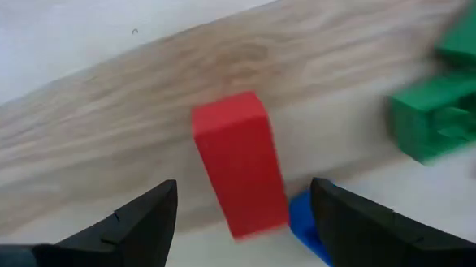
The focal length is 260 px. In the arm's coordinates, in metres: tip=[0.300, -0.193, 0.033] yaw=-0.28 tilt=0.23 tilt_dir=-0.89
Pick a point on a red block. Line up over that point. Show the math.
Red block: at (240, 164)
Spot straight below the gripper: (242, 192)
Error right in the image ≈ -0.001 m
Error up in the image ≈ 0.014 m
Image right, in the arm's axes = (cos(yaw), sin(yaw)) = (cos(-0.28), sin(-0.28)) = (0.961, -0.276)
Image up, in the arm's axes = (-sin(yaw), cos(yaw)) = (0.276, 0.961)
Move = error right * image right + error up * image up = -0.001 * (0.961, -0.276) + 0.014 * (0.276, 0.961) = (0.003, 0.014) m
New position = tip + move = (0.300, -0.193) + (0.003, 0.014) = (0.303, -0.179) m
Distance to move = sqrt(0.003^2 + 0.014^2) = 0.014 m
Lined up before the move (within 0.02 m)? 0.014 < 0.02, so yes
